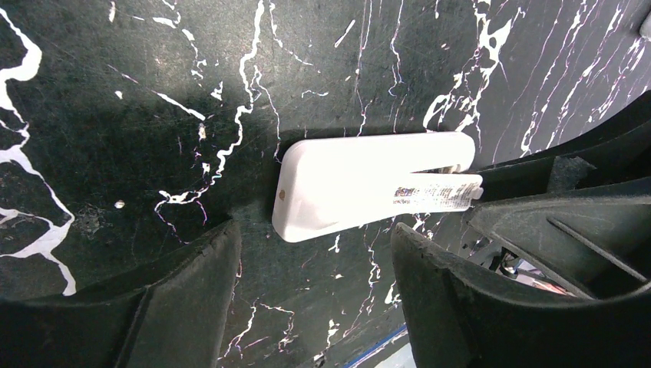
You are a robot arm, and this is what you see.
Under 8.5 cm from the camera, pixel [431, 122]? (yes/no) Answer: no
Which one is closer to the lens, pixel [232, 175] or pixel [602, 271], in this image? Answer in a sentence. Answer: In the depth comparison of pixel [232, 175] and pixel [602, 271], the closer one is pixel [232, 175].
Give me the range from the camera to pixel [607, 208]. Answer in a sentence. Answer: Pixel [607, 208] sits 14.9 cm from the camera.
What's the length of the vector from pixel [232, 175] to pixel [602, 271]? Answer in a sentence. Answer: Pixel [232, 175] and pixel [602, 271] are 18.6 cm apart.
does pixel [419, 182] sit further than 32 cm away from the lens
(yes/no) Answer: no
